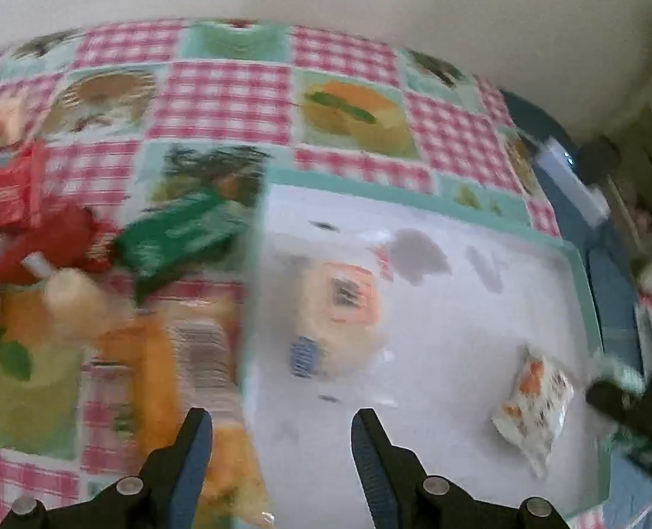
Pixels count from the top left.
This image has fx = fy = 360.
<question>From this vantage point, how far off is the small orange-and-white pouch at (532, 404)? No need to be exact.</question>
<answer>about 21 cm</answer>
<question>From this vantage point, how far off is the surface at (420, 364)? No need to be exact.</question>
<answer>about 22 cm</answer>
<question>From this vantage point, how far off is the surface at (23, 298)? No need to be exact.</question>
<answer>about 17 cm</answer>
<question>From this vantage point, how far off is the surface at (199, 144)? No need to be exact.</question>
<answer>about 27 cm</answer>
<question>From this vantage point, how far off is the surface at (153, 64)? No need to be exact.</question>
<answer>about 30 cm</answer>
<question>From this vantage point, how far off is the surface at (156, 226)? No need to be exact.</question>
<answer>about 20 cm</answer>
